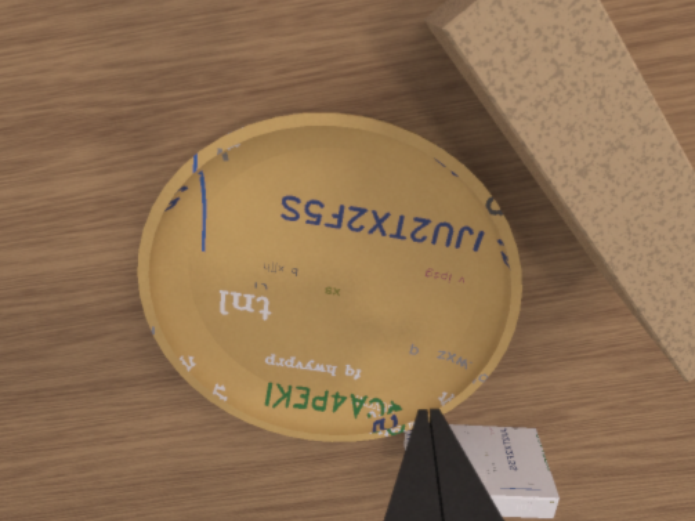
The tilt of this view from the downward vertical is 29°.
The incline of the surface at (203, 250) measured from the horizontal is 0°.
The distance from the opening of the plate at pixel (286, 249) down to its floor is 12 millimeters.
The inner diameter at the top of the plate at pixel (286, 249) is 152 millimeters.
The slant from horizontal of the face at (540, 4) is 0°.
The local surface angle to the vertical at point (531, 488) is 0°.
